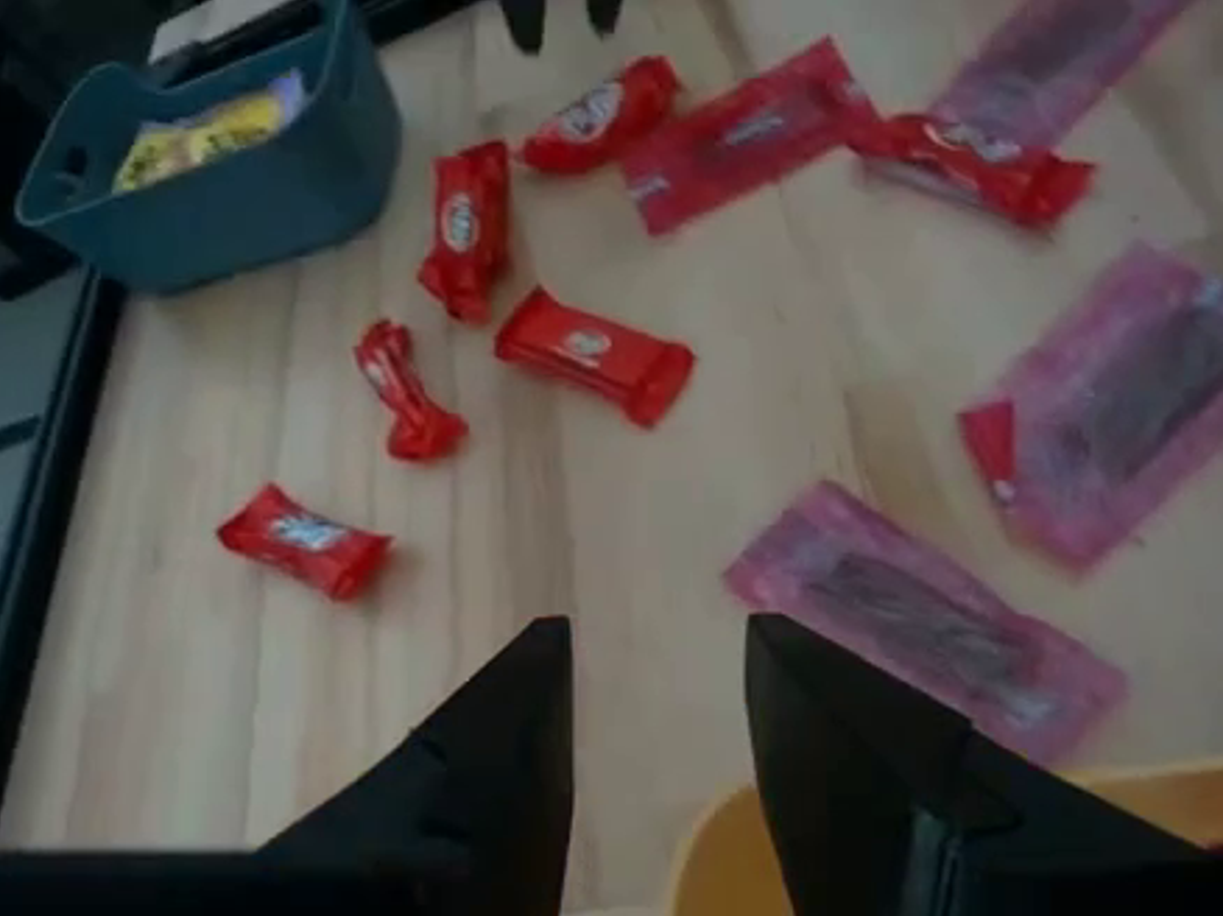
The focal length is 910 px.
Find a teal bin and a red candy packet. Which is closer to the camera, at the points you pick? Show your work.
Teal bin: at (269, 202), depth ≈ 46.7 cm
Red candy packet: at (833, 571), depth ≈ 29.9 cm
Comparison: 29.9 < 46.7
Closer: red candy packet
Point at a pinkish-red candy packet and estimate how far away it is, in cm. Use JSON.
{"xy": [1076, 34], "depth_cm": 37.1}
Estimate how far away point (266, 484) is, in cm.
41.3
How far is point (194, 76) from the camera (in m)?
0.638
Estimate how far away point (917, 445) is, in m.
0.313
